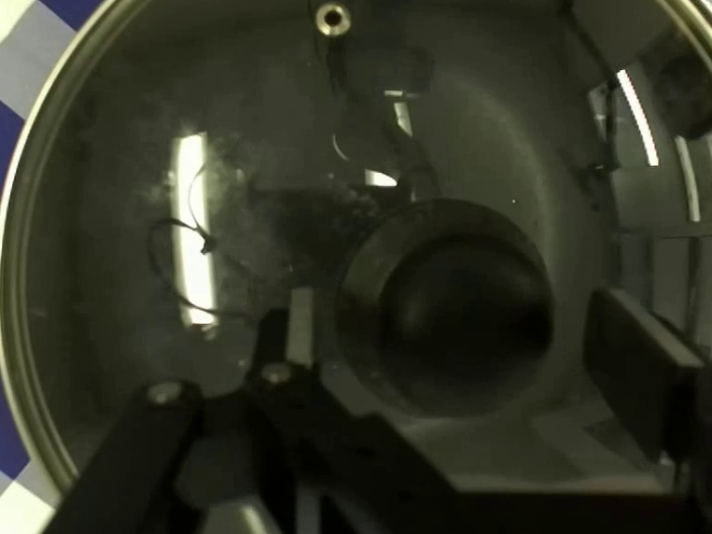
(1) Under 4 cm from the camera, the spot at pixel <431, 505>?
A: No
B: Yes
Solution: A
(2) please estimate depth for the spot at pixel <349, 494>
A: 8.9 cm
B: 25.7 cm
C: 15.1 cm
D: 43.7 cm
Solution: A
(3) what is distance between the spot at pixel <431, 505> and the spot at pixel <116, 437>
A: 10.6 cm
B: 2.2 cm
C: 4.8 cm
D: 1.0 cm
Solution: C
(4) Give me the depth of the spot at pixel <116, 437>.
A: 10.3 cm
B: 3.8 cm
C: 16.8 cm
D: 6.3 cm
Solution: A
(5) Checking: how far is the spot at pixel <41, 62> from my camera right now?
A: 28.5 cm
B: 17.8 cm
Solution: A
